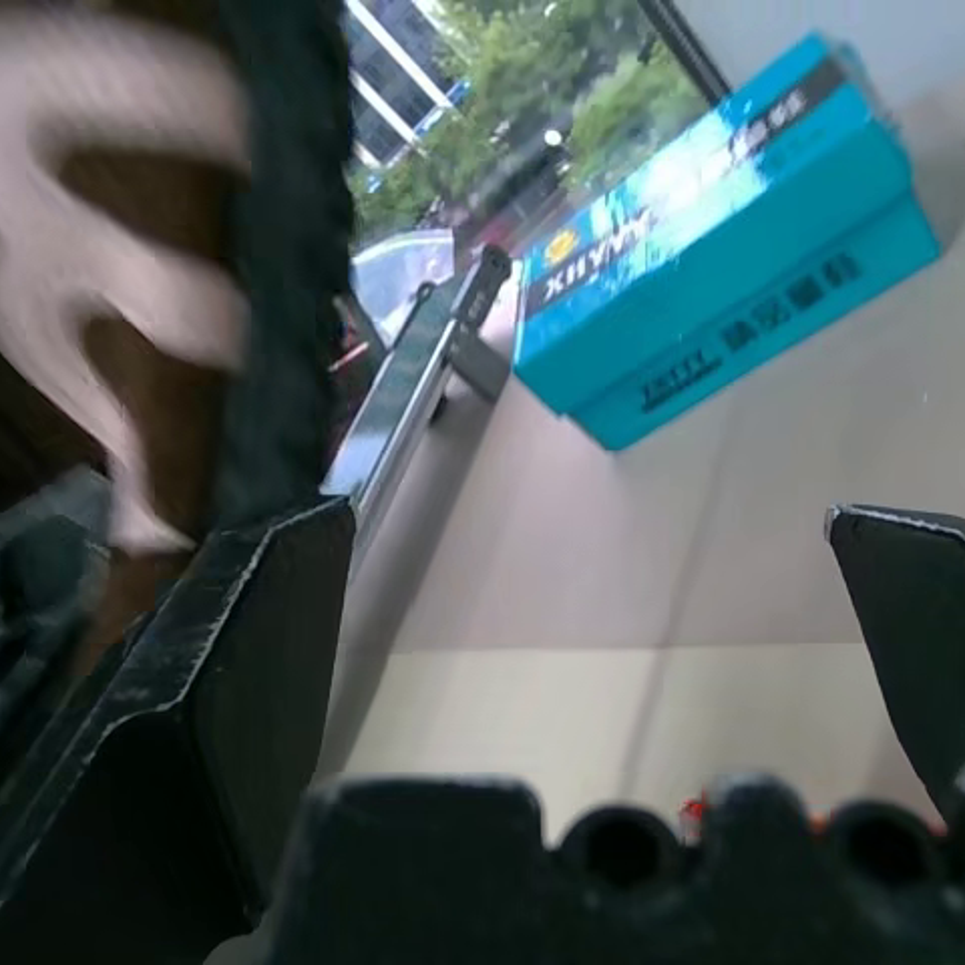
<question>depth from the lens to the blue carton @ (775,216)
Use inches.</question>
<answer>15.3in.</answer>
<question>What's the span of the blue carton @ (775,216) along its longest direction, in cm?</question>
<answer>22.0cm.</answer>
